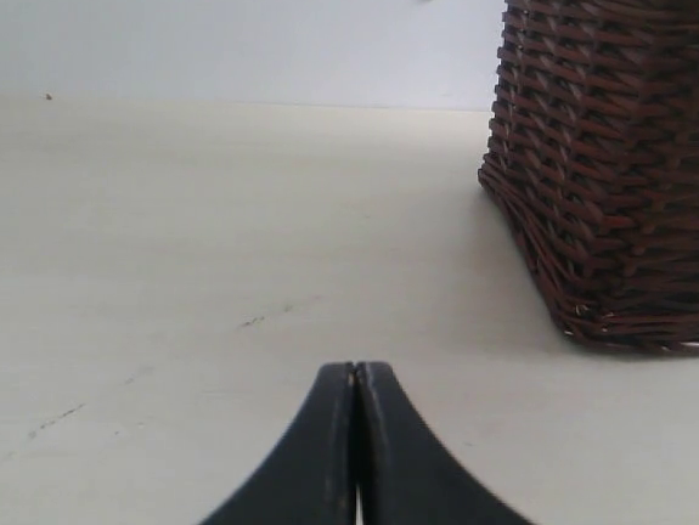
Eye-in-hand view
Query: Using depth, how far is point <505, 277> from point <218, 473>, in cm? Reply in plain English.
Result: The estimated distance from point <218, 473> to point <505, 277> is 24.1 centimeters.
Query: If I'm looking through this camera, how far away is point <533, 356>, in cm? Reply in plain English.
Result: The depth of point <533, 356> is 36.9 centimeters.
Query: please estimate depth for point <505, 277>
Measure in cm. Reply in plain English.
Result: From the viewpoint of this photo, point <505, 277> is 43.1 centimeters away.
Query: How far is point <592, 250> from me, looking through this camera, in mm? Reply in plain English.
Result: The camera is separated from point <592, 250> by 366 millimeters.
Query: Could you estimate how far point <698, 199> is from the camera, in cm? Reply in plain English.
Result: Along the camera's viewing axis, point <698, 199> is 33.3 centimeters out.
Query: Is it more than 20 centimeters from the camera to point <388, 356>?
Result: yes
